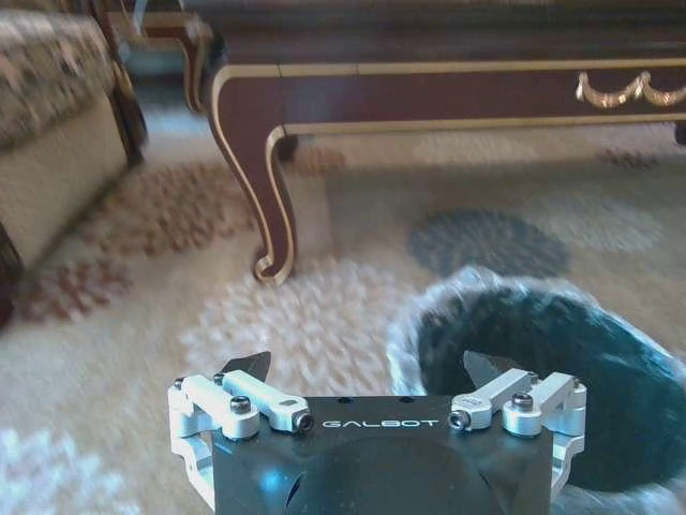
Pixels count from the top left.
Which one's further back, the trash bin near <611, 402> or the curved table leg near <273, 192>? The curved table leg is farther.
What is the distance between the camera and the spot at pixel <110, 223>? Maybe 1.095 metres.
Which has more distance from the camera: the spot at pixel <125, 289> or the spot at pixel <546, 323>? Probably the spot at pixel <125, 289>.
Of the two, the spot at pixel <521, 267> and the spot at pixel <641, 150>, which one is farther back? I think the spot at pixel <641, 150>.
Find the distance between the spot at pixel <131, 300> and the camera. Maybe 0.827 metres.
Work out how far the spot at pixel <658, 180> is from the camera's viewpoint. I'd say 1.310 metres.
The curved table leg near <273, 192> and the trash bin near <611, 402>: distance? About 0.592 metres, straight-line.
